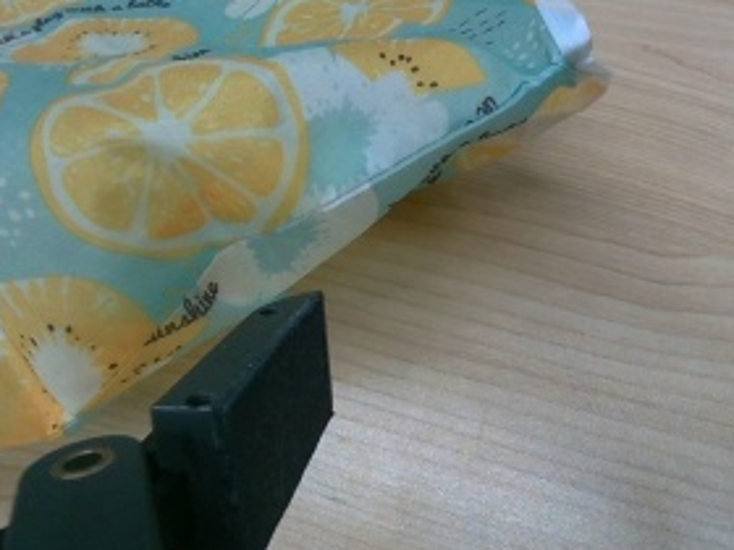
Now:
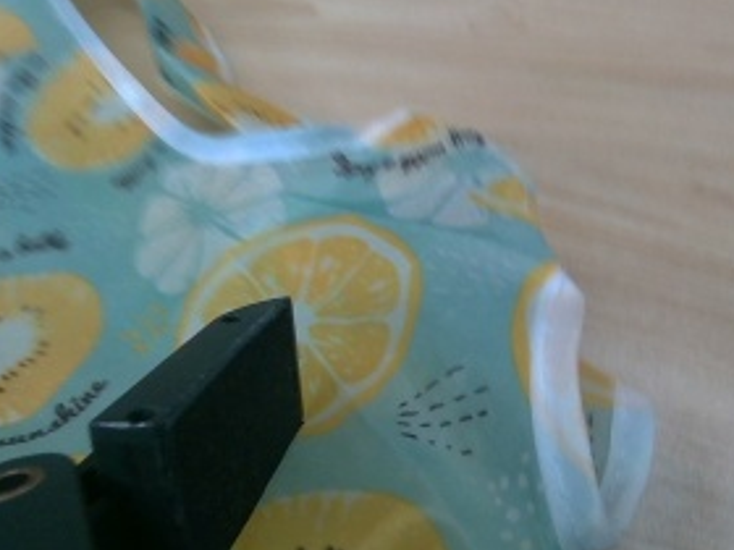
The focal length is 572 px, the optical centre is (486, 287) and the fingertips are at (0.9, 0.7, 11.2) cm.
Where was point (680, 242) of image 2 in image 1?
[631, 76]
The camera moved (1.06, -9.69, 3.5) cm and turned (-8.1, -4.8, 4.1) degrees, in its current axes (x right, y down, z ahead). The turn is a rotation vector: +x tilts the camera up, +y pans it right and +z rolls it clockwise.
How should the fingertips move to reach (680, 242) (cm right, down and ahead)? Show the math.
In image 1: (631, 76)
Lens distortion: small
Corrected for the turn = (631, 76) rotated by (8.1, 4.8, -4.1) degrees = (675, -41)
Disparity in y = -41 - 242 = -283 px
Pixels from centre = -41 - 287 = -328 px
Depth = (focal length * move down - pixels from centre * move ahead) / disparity = (572 * (-9.69) - (-328) * 3.5) / (-283) = (-5542.68 - (-1148)) / (-283) = -4394.68 / (-283) = 15.5 cm
Right of the camera = (x - centre x) * depth / focal length = (680 - 486) * 15.5 / 572 = 5.3 cm
Down from the camera = (y - centre y) * depth / focal length = (242 - 287) * 15.5 / 572 = -1.2 cm
From the fingertips = (right, down, depth) - fingertips = (5.3, -1.2, 15.5) - (0.9, 0.7, 11.2) = (4.4, -1.9, 4.3) cm
Would the fingertips close on that exact spot? no
